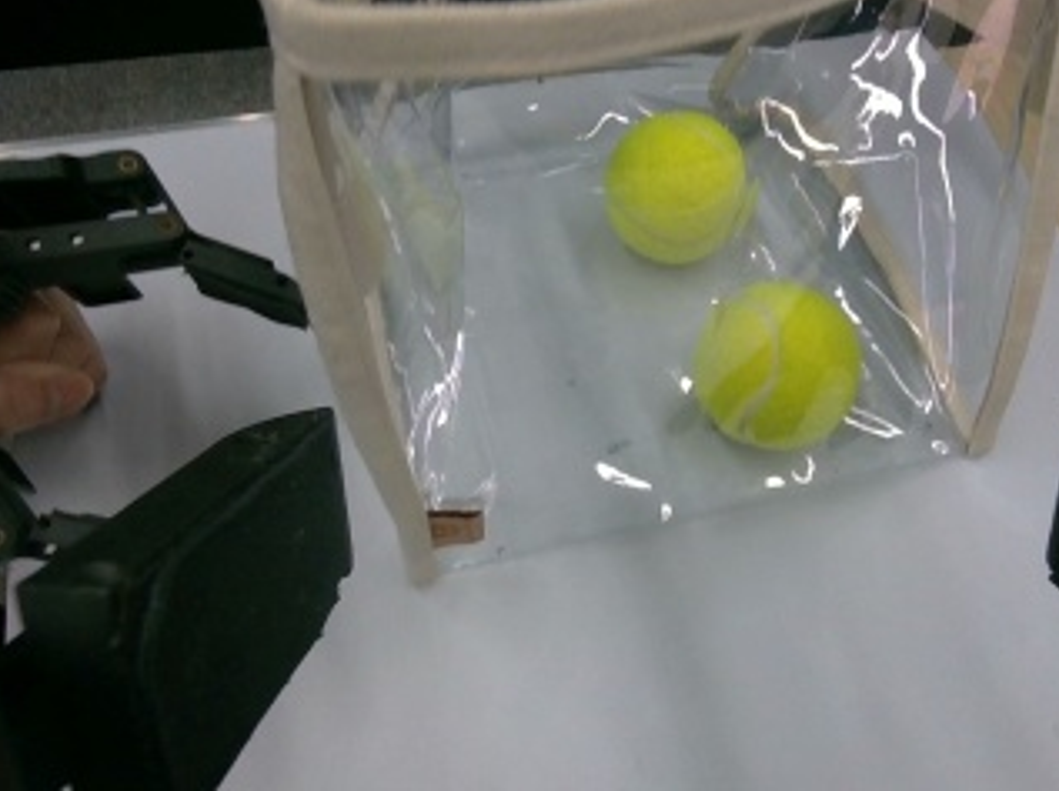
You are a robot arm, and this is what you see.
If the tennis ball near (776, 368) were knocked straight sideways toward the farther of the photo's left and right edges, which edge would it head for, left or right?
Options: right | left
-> left
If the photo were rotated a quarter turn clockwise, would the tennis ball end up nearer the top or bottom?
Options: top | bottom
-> bottom
